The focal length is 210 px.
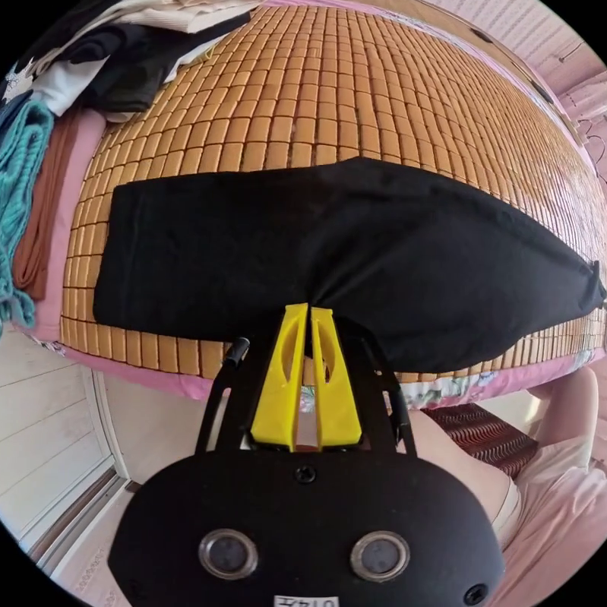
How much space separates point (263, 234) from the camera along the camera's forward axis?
0.191 meters

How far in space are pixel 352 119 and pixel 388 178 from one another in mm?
100

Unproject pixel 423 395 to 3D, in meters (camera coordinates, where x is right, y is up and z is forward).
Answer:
(0.145, -0.111, 0.220)

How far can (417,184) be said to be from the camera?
192 mm

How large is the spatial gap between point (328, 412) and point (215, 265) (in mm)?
171

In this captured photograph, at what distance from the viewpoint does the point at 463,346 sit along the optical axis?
0.653 feet

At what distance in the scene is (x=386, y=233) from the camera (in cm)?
19.1

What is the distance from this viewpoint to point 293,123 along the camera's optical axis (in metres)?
0.198

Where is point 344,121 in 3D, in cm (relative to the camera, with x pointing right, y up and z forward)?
(4.7, 22.1, 20.2)

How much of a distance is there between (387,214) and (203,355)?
0.232 m

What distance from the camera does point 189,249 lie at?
191mm

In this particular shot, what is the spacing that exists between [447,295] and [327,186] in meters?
0.166

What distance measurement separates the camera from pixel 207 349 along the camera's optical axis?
0.650ft

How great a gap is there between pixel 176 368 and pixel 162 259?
0.114 m

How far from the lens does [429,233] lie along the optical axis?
189 mm

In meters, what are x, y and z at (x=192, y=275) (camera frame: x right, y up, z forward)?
(-0.108, 0.027, 0.192)

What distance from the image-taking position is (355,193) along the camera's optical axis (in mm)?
193

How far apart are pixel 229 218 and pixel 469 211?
0.268m
